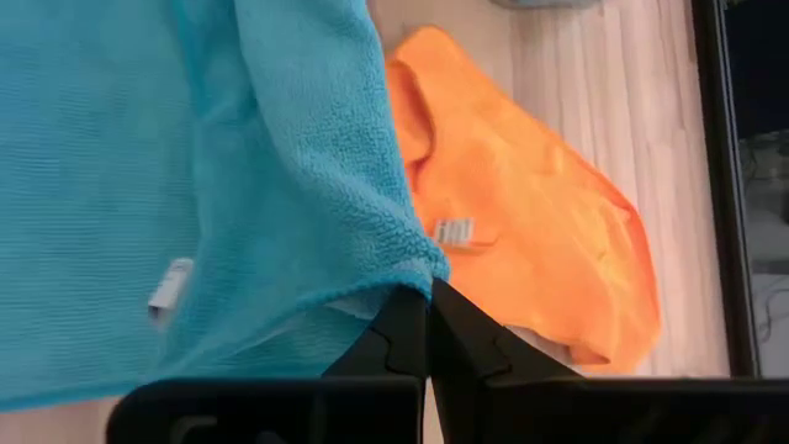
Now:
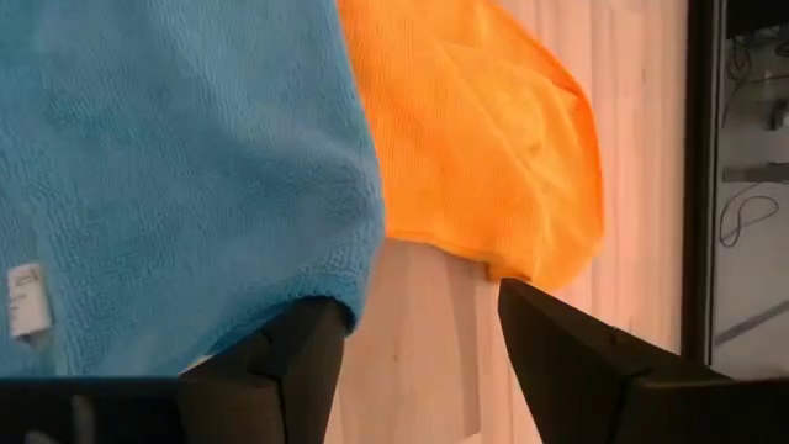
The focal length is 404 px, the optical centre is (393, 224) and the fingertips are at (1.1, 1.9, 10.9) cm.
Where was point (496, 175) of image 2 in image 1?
[579, 277]
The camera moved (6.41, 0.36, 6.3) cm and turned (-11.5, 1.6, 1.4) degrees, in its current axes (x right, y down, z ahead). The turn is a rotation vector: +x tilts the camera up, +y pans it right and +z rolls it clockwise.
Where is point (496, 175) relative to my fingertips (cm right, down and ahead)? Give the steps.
In image 1: (579, 277)
Lens distortion: small
Corrected for the turn = (579, 277) rotated by (11.5, -1.6, -1.4) degrees = (565, 191)
Shift in x = 565 − 496 = 69 px
Pixels from centre = 565 − 393 = 172 px
Depth = (focal length × move right − pixels from centre × move ahead) / shift = (404 × 6.41 − 172 × 6.3) / 69 = (2589.64 − 1083.6) / 69 = 1506.04 / 69 = 21.8 cm
Right of the camera = (x − centre x) × depth / focal length = (496 − 393) × 21.8 / 404 = 5.6 cm
Down from the camera = (y − centre y) × depth / focal length = (175 − 224) × 21.8 / 404 = -2.6 cm
From the fingertips = (right, down, depth) − fingertips = (5.6, -2.6, 21.8) − (1.1, 1.9, 10.9) = (4.5, -4.5, 10.9) cm
Is that point where the fingertips would close? no
